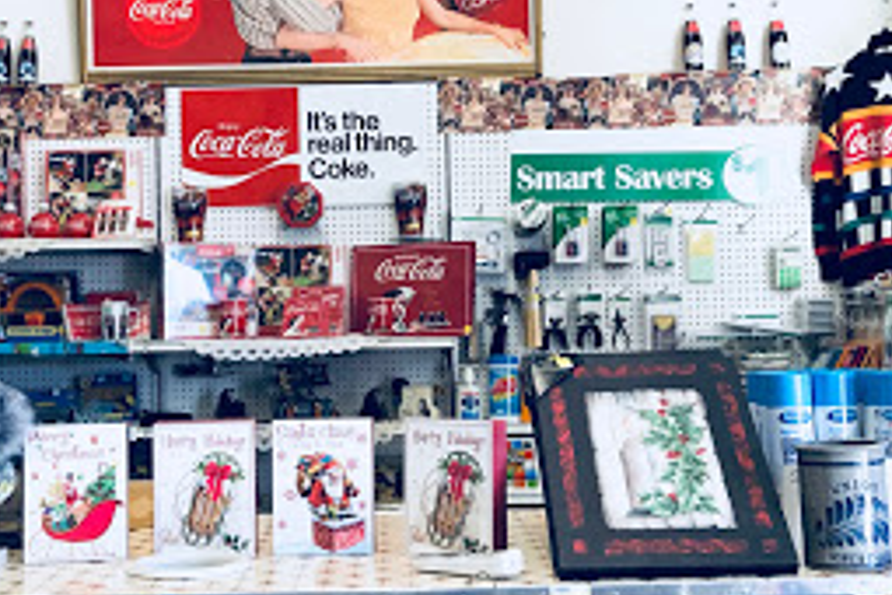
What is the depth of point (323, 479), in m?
2.00
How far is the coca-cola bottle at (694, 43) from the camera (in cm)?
498.4
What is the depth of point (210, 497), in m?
1.99
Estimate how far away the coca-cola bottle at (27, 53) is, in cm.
503.1
